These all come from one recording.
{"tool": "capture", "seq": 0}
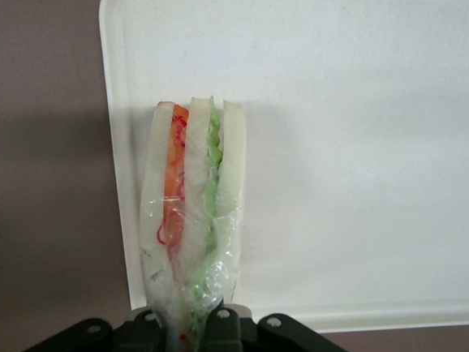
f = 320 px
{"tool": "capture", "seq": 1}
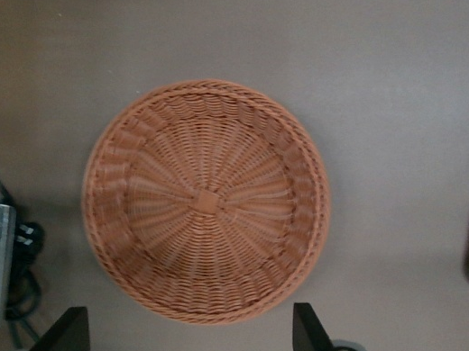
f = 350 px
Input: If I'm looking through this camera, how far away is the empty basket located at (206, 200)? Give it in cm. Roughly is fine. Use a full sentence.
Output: The estimated depth of the empty basket located at (206, 200) from the camera is 46 cm.
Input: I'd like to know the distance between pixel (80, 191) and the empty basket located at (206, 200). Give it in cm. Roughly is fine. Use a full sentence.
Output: Taking depth into account, pixel (80, 191) and the empty basket located at (206, 200) are 17 cm apart.
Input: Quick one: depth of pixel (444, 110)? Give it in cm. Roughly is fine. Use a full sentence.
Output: Pixel (444, 110) sits 44 cm from the camera.
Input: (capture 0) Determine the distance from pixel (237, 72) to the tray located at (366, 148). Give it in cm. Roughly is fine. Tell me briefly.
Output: Straight-line distance, pixel (237, 72) to the tray located at (366, 148): 11 cm.
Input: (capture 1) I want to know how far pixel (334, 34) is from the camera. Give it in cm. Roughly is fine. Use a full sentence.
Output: Relative to the camera, pixel (334, 34) sits at a depth of 44 cm.
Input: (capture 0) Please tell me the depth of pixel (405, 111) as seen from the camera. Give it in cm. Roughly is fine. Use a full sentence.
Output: The picture puts pixel (405, 111) at a depth of 23 cm.
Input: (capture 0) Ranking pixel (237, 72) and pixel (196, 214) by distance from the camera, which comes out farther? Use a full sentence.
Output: Of the two, pixel (237, 72) and pixel (196, 214), the farther is pixel (237, 72).
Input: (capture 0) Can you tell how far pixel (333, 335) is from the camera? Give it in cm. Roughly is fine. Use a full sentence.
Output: Measured from the camera, pixel (333, 335) is 28 cm away.
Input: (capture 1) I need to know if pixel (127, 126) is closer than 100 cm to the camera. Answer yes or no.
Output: yes
